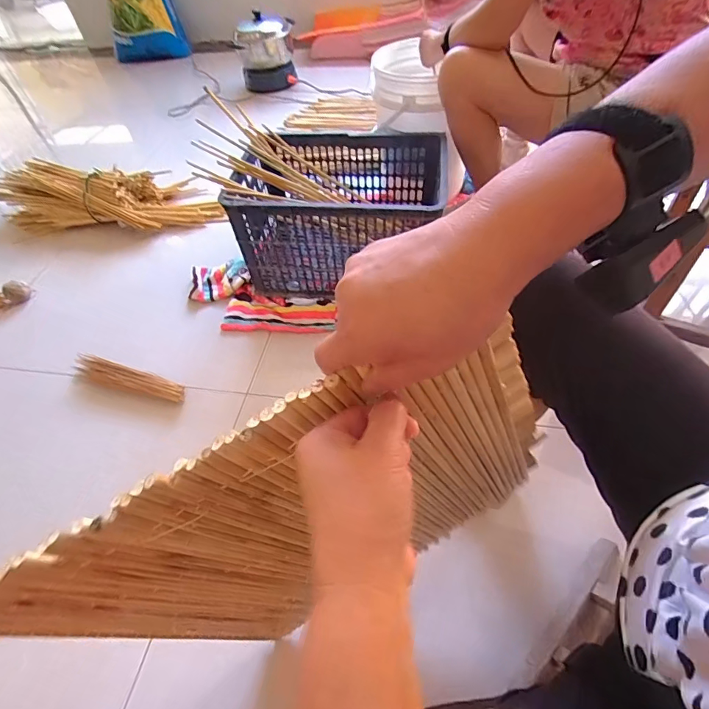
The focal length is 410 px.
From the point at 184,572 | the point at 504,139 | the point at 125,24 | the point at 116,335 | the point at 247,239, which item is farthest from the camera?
the point at 125,24

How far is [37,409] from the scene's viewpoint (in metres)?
0.986

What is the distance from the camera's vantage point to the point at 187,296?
1.117 metres

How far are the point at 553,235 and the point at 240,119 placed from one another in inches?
42.10

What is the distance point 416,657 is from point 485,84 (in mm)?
1029

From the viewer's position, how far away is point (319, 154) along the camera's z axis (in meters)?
1.068

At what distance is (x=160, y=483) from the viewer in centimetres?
26.6

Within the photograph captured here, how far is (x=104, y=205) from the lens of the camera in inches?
50.72

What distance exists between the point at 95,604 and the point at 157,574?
57mm

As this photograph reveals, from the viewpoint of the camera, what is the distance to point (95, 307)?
3.664ft

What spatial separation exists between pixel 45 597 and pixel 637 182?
475 millimetres

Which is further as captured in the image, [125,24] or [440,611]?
[125,24]

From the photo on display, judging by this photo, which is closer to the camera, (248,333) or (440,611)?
(440,611)

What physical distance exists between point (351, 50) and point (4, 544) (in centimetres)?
211.2

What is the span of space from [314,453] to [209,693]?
2.086ft

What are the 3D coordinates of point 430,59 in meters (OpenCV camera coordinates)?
(0.192, -0.745, 1.045)

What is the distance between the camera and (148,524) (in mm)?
291

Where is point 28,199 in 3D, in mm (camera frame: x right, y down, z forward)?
(-1039, -493, 1319)

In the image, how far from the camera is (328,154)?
1071 millimetres

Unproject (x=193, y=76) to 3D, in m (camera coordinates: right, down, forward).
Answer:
(-0.874, -1.510, 2.252)

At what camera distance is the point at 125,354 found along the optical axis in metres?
1.055

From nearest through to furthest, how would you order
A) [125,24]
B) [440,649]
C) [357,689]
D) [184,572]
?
[357,689]
[184,572]
[440,649]
[125,24]

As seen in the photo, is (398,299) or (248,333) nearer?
(398,299)
